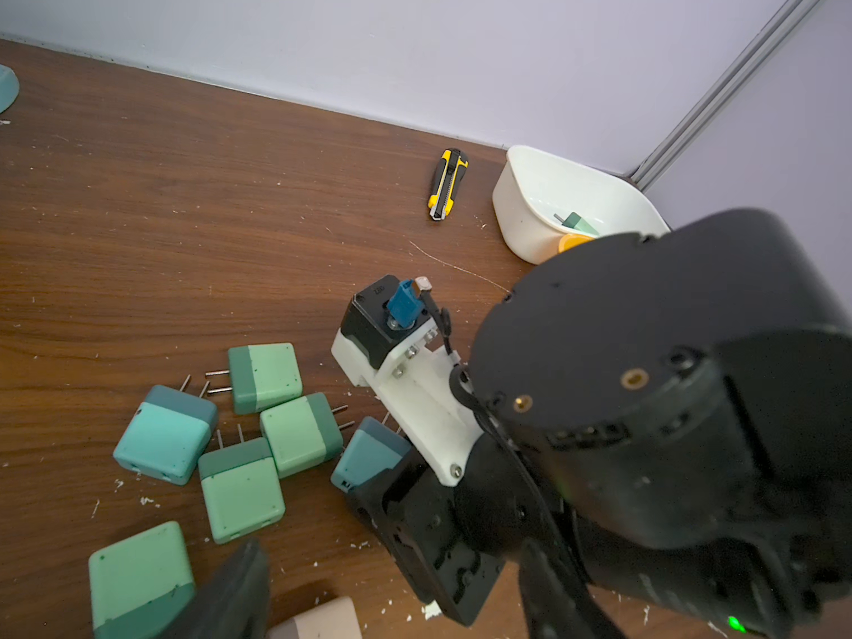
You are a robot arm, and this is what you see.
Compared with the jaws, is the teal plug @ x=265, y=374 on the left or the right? Left.
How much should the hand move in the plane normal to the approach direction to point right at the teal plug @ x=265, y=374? Left: 8.4 cm, down: 5.4 cm.
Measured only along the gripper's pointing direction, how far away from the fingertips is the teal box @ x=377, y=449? 13.3 cm.
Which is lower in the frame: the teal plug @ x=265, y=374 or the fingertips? The fingertips.
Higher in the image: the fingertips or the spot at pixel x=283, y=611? The fingertips.
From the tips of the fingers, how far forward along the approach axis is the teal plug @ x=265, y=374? 15.7 cm.
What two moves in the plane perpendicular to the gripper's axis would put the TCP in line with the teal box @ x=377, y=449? Left: 0.7 cm, down: 9.3 cm.
